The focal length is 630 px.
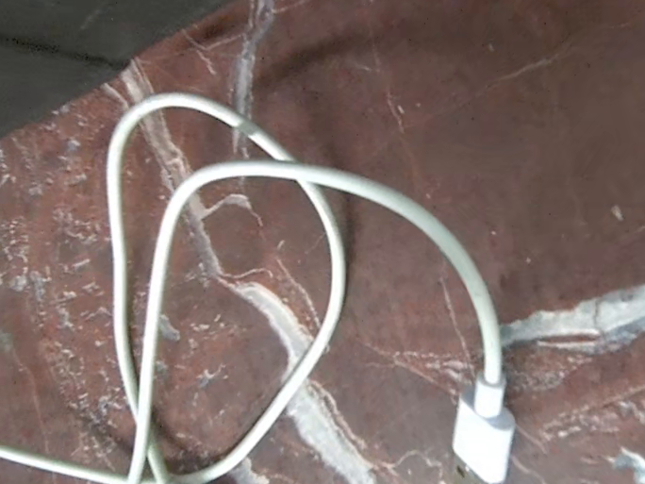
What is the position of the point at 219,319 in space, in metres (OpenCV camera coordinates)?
(-0.029, 0.020, 0.190)

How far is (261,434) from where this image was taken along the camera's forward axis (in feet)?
0.604

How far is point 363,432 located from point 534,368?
4.9 centimetres

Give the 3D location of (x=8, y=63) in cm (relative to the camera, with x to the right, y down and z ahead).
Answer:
(-7.7, -4.2, 16.1)

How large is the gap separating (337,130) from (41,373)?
0.423ft

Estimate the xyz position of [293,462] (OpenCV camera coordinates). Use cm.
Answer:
(-0.7, 5.6, 18.4)

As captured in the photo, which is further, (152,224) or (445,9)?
(152,224)

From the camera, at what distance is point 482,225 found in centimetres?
15.5

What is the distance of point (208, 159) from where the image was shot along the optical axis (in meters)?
0.188

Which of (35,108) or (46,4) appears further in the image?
(35,108)

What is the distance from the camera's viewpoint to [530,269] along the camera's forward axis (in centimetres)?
15.1

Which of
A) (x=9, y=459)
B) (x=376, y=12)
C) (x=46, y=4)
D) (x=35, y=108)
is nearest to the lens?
(x=46, y=4)

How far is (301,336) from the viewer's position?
179mm

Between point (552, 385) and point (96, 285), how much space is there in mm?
140

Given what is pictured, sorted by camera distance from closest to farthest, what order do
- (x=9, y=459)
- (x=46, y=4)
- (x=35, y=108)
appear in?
(x=46, y=4) < (x=35, y=108) < (x=9, y=459)

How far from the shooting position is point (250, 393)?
0.617 feet

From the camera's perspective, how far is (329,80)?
0.169 m

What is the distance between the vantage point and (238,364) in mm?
189

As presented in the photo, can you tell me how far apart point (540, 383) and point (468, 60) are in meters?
0.075

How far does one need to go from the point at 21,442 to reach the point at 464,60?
186mm

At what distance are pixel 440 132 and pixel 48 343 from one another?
0.146 meters

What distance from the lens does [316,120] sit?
0.172m
